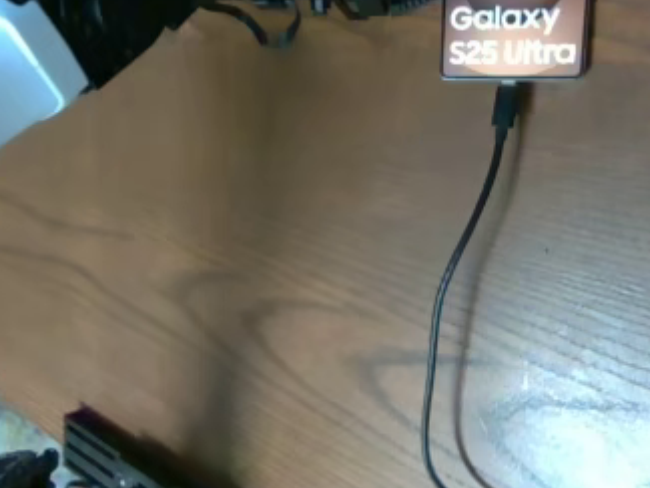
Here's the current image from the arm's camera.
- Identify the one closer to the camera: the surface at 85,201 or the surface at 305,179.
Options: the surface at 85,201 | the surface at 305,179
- the surface at 305,179
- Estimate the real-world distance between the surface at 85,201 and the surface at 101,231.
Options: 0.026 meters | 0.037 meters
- 0.037 meters
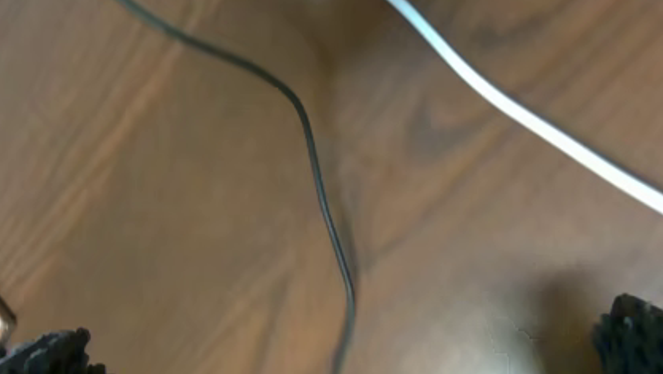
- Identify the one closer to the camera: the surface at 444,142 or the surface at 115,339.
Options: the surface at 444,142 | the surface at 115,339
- the surface at 444,142
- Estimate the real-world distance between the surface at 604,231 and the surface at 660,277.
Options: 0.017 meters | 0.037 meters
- 0.037 meters
